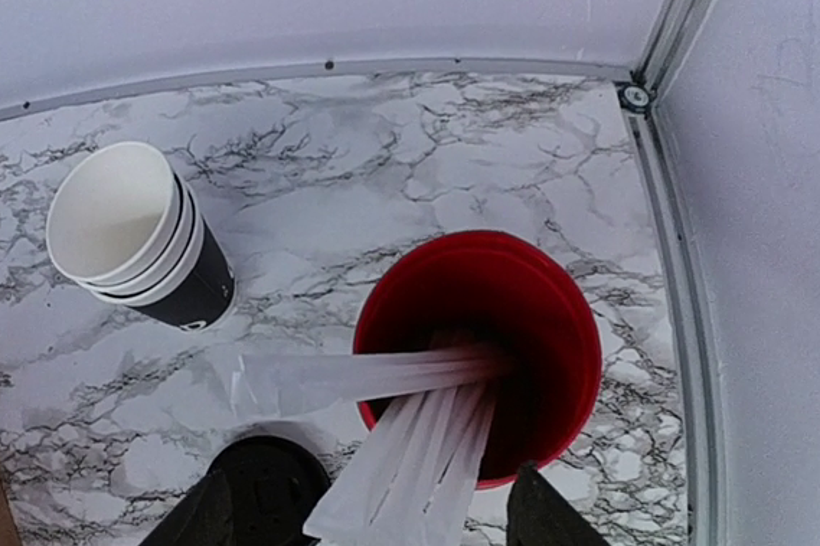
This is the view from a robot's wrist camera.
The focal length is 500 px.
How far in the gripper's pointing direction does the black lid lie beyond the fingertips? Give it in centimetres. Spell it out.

Thirteen centimetres

